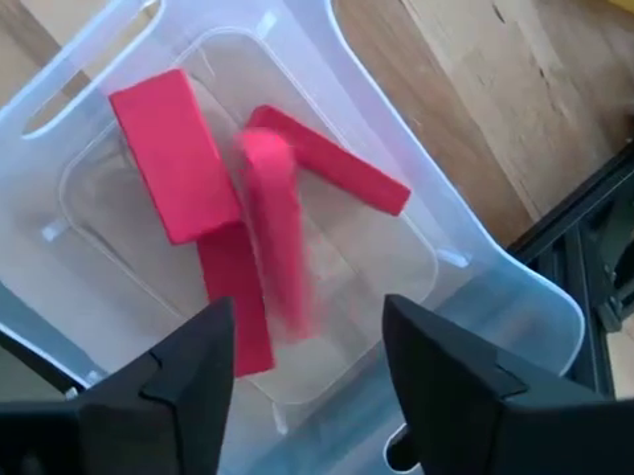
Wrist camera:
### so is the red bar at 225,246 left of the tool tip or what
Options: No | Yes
Yes

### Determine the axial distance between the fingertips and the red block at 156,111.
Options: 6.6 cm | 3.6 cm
6.6 cm

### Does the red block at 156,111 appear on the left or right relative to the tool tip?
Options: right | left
left

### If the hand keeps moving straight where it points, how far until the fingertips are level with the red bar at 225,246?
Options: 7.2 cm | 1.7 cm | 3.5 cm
7.2 cm

